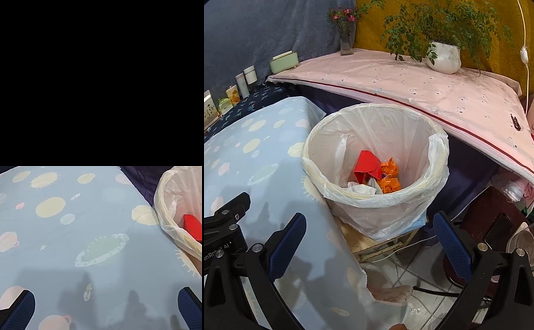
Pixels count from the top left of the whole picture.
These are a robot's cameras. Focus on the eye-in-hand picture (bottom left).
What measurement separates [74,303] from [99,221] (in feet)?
0.40

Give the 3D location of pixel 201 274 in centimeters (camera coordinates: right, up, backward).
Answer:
(12.5, -3.5, -19.9)

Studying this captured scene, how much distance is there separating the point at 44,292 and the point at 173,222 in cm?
18.1

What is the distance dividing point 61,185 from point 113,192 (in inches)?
4.37

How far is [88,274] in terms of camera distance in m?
0.21

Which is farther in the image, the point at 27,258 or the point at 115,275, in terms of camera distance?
the point at 27,258

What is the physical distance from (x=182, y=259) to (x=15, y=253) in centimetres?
23.0

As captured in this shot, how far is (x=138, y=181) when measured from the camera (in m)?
0.72

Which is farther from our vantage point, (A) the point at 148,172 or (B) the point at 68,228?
(A) the point at 148,172

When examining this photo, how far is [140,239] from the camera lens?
0.744 feet

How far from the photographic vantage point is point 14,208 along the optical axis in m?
0.32

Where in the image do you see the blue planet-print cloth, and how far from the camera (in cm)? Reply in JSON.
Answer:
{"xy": [16, 237], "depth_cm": 26.6}

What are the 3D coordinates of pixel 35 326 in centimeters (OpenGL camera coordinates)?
(-7.4, -8.9, -18.1)

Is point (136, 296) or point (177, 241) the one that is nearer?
point (136, 296)

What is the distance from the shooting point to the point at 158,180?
0.64 metres

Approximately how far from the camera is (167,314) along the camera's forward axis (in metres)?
0.17

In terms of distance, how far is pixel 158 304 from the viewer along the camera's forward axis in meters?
0.18

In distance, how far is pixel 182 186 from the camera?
318 millimetres
